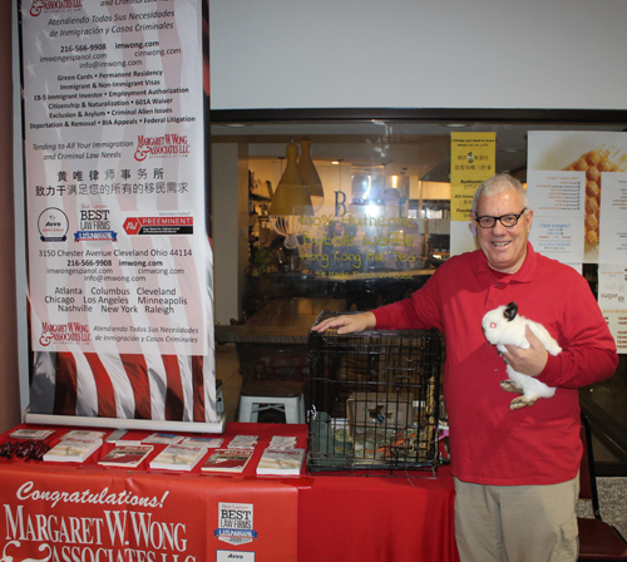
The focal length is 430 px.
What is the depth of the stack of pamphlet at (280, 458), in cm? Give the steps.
Endpoints: (261, 455), (304, 455)
Real span ≈ 17.3 cm
Apparent span = 304 - 261 = 43 px
Distance = focal length · real span / apparent span = 430 · 17.3 / 43 = 173.0 cm
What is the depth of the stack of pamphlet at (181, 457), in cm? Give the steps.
Endpoints: (149, 466), (207, 448)
Real span ≈ 24.7 cm
Apparent span = √((207 - 149)² + (466 - 448)²) = 61 px
Distance = focal length · real span / apparent span = 430 · 24.7 / 61 = 174.1 cm
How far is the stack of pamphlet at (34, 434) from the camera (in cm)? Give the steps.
Endpoints: (9, 433), (50, 434)
Real span ≈ 18.6 cm
Apparent span = √((50 - 9)² + (434 - 433)²) = 41 px
Distance = focal length · real span / apparent span = 430 · 18.6 / 41 = 195.1 cm
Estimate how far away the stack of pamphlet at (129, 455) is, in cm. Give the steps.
Endpoints: (98, 463), (153, 446)
Real span ≈ 24.1 cm
Apparent span = √((153 - 98)² + (463 - 446)²) = 58 px
Distance = focal length · real span / apparent span = 430 · 24.1 / 58 = 178.7 cm
